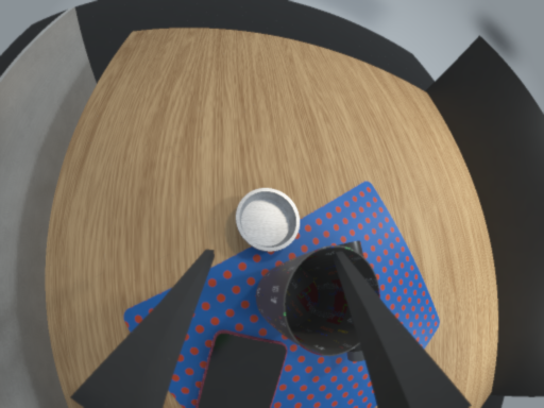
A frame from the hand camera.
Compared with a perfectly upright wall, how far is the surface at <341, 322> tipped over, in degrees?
1
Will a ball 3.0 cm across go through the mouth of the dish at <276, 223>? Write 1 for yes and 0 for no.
1
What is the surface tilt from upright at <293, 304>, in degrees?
90
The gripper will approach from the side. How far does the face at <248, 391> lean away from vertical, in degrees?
90
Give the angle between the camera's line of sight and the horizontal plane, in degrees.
64
